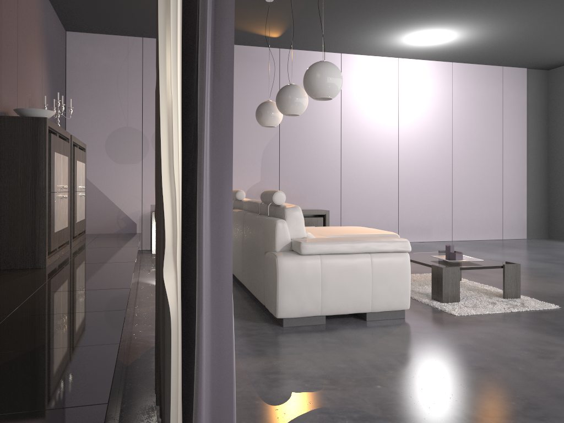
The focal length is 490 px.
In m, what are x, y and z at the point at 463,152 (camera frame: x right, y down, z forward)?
(3.06, -0.59, 8.23)

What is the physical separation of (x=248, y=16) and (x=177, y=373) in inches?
223

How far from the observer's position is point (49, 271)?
132 inches

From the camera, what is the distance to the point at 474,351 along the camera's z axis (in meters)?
2.62

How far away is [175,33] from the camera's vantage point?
1025mm

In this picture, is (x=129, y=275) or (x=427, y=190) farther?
(x=427, y=190)

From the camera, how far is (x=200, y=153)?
4.51 ft

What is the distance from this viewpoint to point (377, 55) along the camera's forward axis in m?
7.77

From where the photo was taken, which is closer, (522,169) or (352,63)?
(352,63)

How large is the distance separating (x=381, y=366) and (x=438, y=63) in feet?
22.3

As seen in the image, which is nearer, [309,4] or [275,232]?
[275,232]

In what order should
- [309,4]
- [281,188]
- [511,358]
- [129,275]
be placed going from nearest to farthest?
[511,358], [129,275], [309,4], [281,188]

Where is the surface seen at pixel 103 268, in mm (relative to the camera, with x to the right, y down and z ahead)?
(-1268, 576, 3462)

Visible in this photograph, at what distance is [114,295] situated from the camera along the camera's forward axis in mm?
2588

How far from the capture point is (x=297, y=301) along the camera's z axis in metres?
3.04

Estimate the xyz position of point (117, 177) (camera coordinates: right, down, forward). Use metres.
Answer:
(-2.29, -0.14, 6.78)

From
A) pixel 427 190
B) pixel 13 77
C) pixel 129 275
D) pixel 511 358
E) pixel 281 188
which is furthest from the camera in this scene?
pixel 427 190

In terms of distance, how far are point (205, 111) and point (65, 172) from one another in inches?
128

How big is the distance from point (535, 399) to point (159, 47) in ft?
6.67

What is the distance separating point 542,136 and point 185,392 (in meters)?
8.72

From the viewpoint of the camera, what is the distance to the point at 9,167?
342 centimetres

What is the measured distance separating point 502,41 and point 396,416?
21.5 ft

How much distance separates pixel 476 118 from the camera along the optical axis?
831cm
